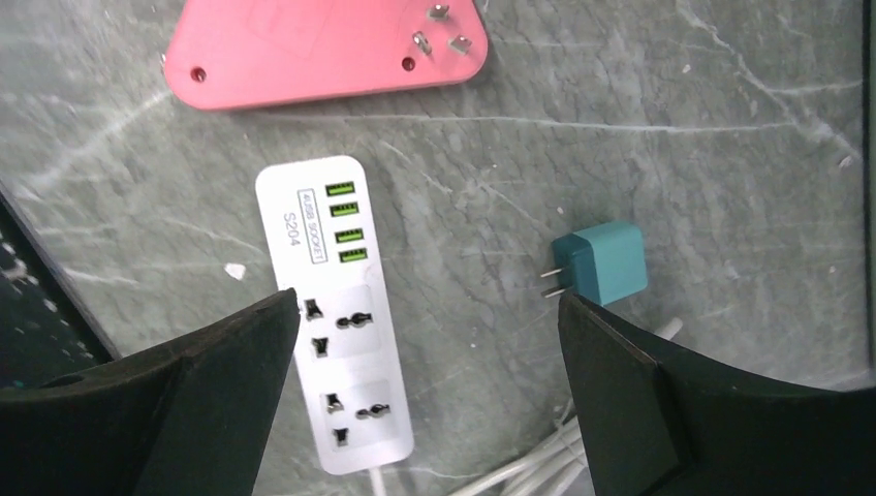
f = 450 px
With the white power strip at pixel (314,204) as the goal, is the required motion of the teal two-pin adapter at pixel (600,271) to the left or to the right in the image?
Left
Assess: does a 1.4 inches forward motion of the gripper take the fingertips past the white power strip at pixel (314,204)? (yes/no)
No
